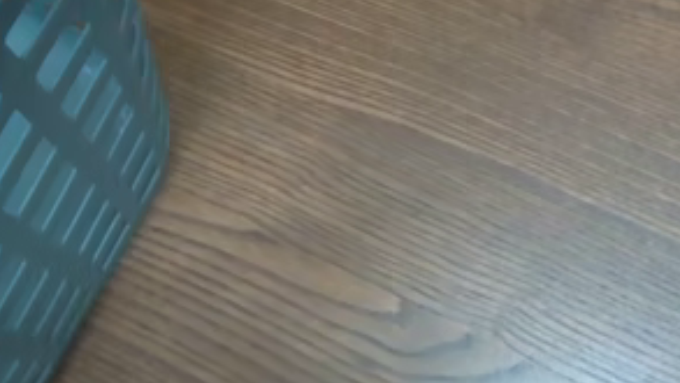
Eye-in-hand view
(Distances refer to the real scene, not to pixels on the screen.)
As the crow flies, the point at (551, 70) to the point at (363, 12) is 11.0 cm.
The estimated depth of the point at (363, 12) from the camera is 43.8 cm.
The distance between the camera and the point at (200, 45) comes out to 43.3 cm.
The distance from the camera to the point at (551, 70) is 42.6 cm.
The z-distance from the camera to the point at (444, 82) is 42.4 cm.
The point at (168, 184) is at a depth of 40.7 cm.
The estimated depth of the point at (152, 249) from the camera is 39.6 cm.
